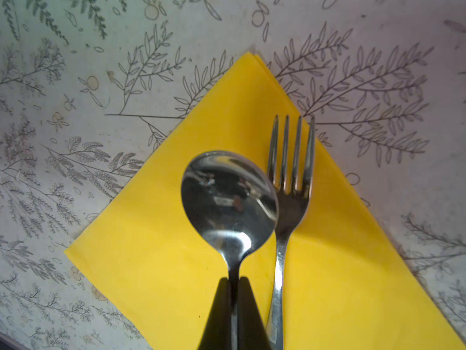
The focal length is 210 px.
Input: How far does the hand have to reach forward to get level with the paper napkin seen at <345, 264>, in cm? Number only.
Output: 1.7
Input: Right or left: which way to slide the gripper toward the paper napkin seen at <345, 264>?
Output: right
